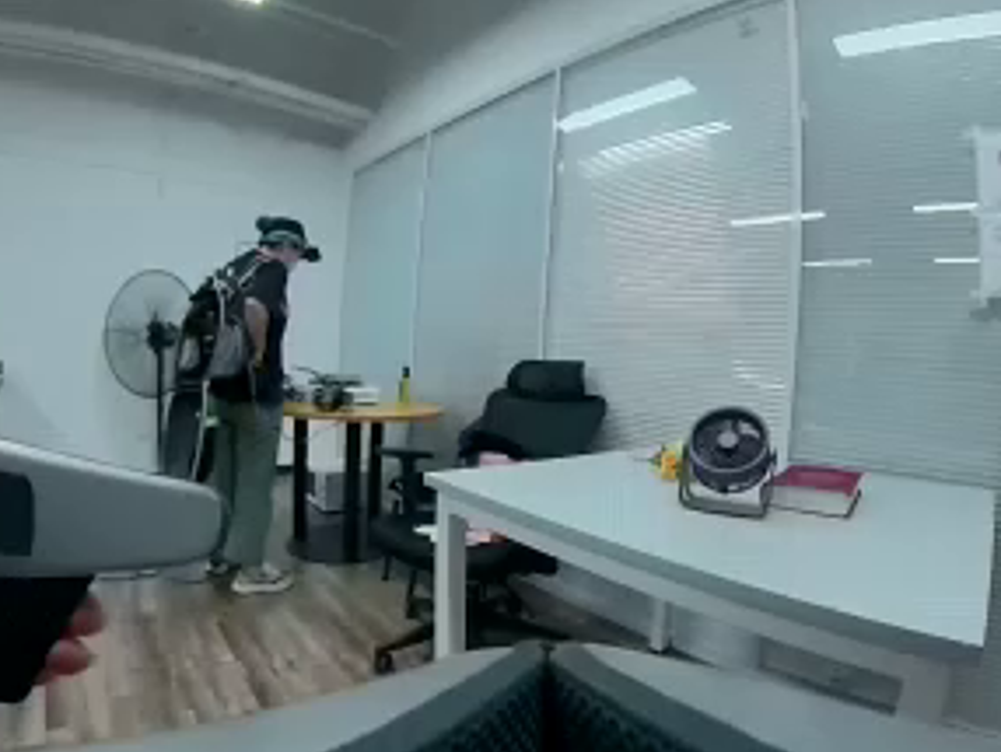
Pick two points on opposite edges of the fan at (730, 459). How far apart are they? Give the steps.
True size ~ 15.7 cm
Edge pixels: (685, 453), (772, 466)
Size in the image = sqrt((772 - 685)**2 + (466 - 453)**2) = 88 px
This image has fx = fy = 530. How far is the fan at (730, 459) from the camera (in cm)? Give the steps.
Depth = focal length * true size / size in the image = 530 * 15.7 / 88 = 94.6 cm
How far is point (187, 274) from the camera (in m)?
3.313
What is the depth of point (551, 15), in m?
2.334
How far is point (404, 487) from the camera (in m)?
1.917
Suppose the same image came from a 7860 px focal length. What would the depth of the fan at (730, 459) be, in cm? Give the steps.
Depth = focal length * true size / size in the image = 7860 * 15.7 / 88 = 1402.3 cm
